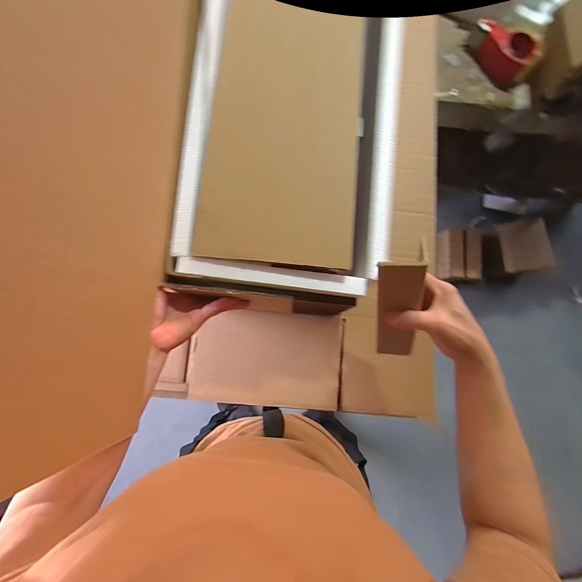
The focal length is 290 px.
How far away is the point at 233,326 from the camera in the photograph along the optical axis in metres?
0.56

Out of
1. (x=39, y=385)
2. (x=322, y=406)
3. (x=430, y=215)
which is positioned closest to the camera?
(x=39, y=385)

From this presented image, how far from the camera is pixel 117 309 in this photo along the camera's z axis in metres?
0.41

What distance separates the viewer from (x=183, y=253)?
0.39m

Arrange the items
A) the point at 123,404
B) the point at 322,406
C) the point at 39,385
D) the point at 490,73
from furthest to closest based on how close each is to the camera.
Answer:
1. the point at 490,73
2. the point at 322,406
3. the point at 123,404
4. the point at 39,385

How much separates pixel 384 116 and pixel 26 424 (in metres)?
0.60

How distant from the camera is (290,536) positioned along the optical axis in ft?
0.61

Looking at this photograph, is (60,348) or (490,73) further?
(490,73)

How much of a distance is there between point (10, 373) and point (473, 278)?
130.5cm

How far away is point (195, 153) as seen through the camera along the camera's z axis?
16.38 inches

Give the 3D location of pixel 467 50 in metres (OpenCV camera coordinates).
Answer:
(0.441, -0.602, 0.721)

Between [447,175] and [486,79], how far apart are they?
0.46m

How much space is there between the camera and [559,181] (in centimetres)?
112.9

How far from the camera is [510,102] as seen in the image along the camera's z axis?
71.0cm

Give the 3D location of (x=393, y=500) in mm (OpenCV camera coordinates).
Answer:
(414, 847, 1162)

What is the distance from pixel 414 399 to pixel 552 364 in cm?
136.0

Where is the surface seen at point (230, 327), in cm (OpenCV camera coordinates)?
(-11.6, 7.0, 55.4)

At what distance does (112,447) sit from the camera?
1.045 feet

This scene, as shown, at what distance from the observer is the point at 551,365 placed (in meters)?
1.41

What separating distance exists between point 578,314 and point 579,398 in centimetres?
38.9

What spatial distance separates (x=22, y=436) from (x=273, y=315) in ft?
1.25

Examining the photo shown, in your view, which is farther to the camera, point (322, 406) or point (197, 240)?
point (322, 406)

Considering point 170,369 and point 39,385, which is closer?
point 39,385
